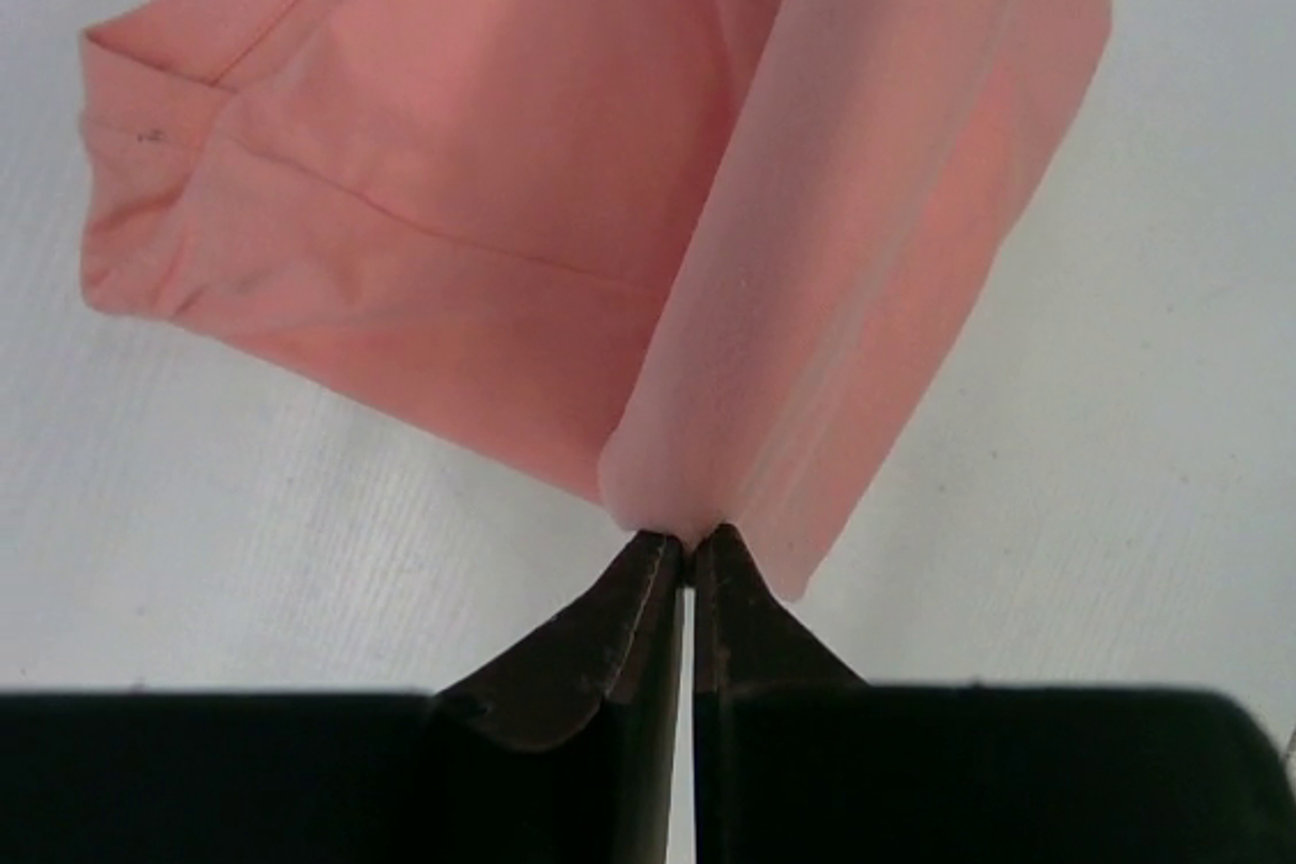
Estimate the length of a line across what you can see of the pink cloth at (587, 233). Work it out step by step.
Real span ≈ 29.7 cm
Endpoints: (86, 233), (1003, 233)
Apparent span = 1003 − 86 = 917 px
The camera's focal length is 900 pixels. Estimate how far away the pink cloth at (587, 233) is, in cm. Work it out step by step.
Depth = focal length × real span / apparent span = 900 × 29.7 / 917 = 29.1 cm
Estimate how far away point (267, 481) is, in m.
0.288
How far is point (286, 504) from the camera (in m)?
0.290
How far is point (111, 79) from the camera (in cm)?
25.5
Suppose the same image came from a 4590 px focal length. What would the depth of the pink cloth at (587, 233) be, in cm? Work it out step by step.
Depth = focal length × real span / apparent span = 4590 × 29.7 / 917 = 148.7 cm
